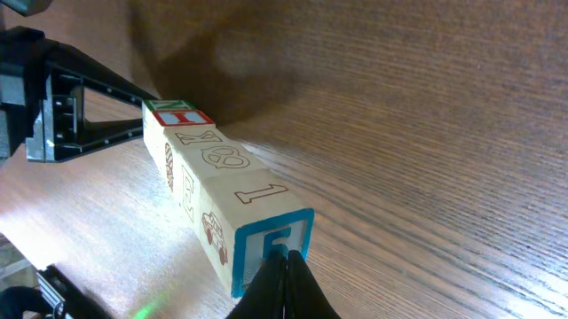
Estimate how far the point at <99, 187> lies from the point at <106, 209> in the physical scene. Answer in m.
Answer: About 0.026 meters.
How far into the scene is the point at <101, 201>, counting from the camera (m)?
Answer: About 0.324 meters.
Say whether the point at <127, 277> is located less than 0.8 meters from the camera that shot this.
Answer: Yep.
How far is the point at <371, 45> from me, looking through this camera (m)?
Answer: About 0.132 meters.
